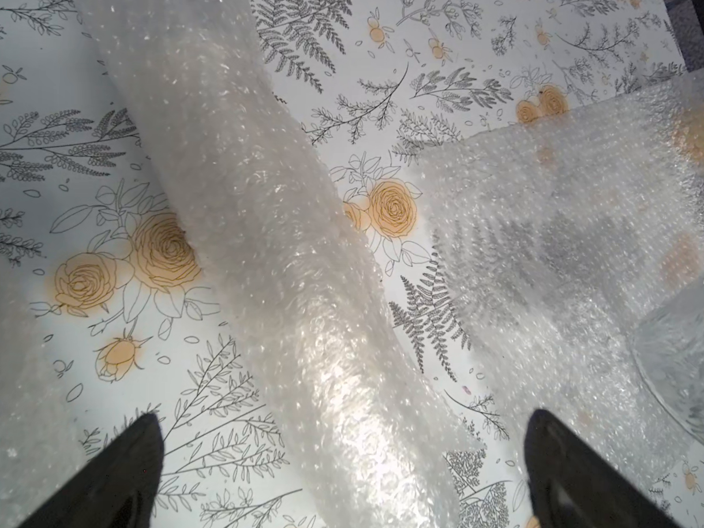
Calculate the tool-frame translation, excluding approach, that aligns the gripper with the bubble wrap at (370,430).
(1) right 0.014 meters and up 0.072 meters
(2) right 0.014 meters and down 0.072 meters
(2) right 0.014 meters and down 0.072 meters

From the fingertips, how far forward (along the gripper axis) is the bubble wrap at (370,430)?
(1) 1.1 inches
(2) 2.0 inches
(2) 2.0 inches

